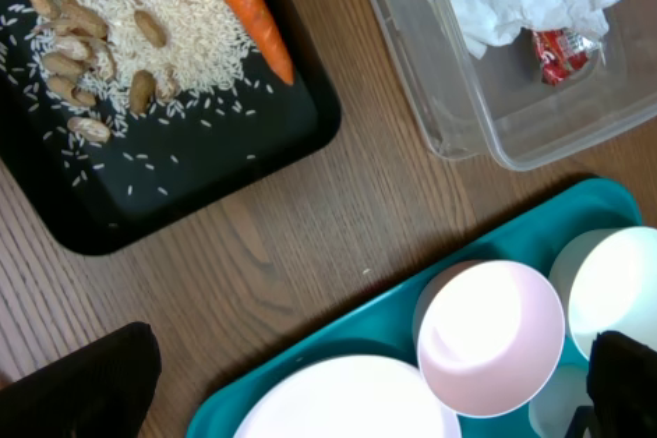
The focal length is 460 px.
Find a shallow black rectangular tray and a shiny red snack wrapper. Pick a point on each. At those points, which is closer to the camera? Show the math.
Shallow black rectangular tray: at (96, 216), depth ≈ 29.7 cm
Shiny red snack wrapper: at (564, 49), depth ≈ 33.7 cm
Compare the depths: 29.7 < 33.7
Closer: shallow black rectangular tray
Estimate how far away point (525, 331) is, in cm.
36.6
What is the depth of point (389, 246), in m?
0.354
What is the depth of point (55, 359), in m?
0.301
